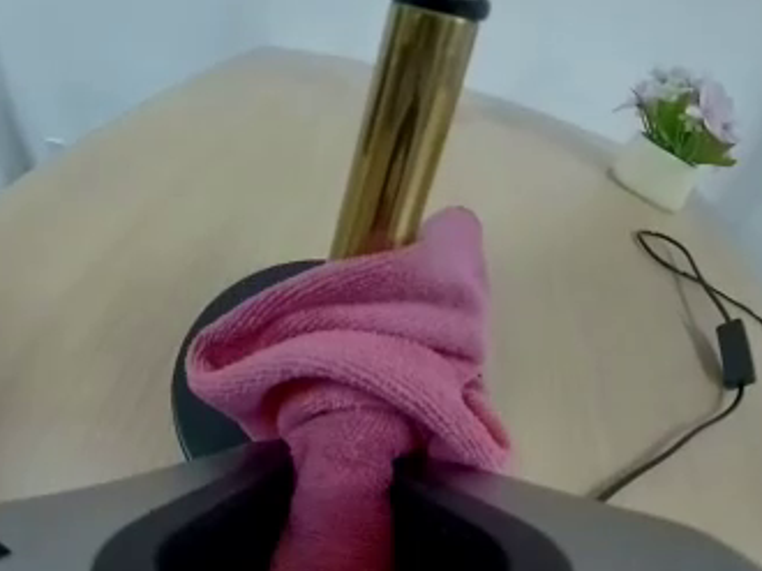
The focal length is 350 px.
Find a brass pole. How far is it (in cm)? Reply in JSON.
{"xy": [428, 45], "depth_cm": 5.4}
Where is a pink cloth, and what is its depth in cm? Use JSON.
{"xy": [356, 361], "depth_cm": 9.4}
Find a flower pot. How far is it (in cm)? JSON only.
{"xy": [643, 169], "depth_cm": 40.8}
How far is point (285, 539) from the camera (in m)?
0.08
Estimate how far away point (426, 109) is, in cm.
7.2
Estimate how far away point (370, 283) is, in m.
0.10
